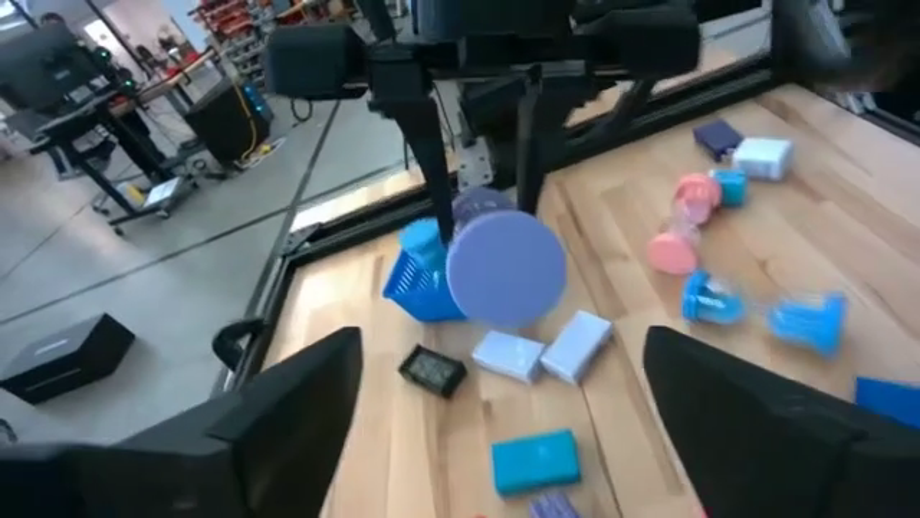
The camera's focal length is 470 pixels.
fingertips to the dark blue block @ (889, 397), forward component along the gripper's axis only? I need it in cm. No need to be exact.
Around 14 centimeters
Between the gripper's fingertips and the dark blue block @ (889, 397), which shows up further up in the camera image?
The gripper's fingertips
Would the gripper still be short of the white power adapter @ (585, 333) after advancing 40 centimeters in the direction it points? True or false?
False
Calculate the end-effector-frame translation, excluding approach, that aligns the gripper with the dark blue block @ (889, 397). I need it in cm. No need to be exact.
25 centimeters to the right, then 12 centimeters down
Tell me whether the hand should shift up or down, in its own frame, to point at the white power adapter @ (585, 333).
Down
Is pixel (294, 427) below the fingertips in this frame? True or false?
True
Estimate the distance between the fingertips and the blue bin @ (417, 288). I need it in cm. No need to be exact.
Around 41 centimeters
